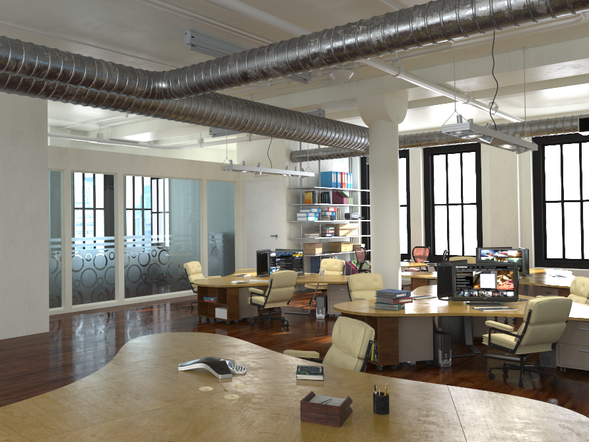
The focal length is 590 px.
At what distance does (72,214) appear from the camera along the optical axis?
39.0ft

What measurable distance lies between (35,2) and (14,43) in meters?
1.33

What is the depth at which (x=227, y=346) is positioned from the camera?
17.8 ft

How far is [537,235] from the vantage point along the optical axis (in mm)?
16472

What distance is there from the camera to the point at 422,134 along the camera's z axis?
13.5m

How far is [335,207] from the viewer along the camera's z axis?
59.3 ft

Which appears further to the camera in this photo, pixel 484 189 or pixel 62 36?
pixel 484 189

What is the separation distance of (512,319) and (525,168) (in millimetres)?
5846

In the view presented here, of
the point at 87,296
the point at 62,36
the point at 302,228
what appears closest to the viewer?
the point at 62,36

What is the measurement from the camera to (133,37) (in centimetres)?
773

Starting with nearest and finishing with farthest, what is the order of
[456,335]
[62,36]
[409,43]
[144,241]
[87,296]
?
[409,43] < [62,36] < [456,335] < [87,296] < [144,241]

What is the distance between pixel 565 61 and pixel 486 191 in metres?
7.73

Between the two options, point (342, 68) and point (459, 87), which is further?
point (459, 87)

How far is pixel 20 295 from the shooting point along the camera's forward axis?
913 cm

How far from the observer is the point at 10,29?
23.0ft

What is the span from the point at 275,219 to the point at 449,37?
11.2 metres

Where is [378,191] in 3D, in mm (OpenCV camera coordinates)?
(1471, -546, 11258)

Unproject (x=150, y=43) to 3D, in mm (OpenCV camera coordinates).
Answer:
(-2026, -2524, 8079)

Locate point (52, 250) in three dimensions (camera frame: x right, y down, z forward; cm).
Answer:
(-497, 63, 1145)

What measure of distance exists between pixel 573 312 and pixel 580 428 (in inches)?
188

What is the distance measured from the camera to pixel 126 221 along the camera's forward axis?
13178 mm

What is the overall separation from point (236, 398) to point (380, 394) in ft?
2.93
